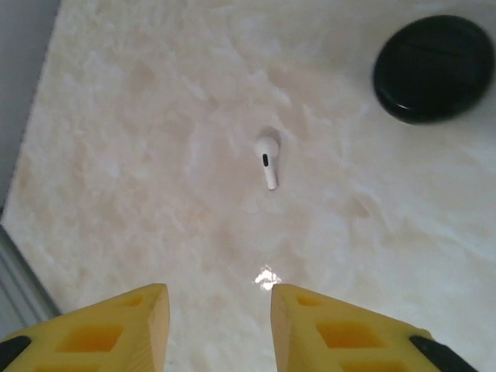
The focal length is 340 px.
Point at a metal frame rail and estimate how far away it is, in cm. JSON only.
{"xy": [13, 274], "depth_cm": 43.2}
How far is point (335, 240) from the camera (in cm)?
19.5
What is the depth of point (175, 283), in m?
0.27
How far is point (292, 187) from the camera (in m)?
0.21
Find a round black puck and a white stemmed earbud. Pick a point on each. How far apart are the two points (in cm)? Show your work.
Round black puck: pixel (433, 68), depth: about 15.1 cm
White stemmed earbud: pixel (267, 159), depth: about 20.7 cm
Gap across the image: about 7.7 cm
Depth gap = 20.7 - 15.1 = 5.6 cm
Total distance = sqrt(gap across the image^2 + depth gap^2) = sqrt(7.7^2 + 5.6^2) = 9.5 cm
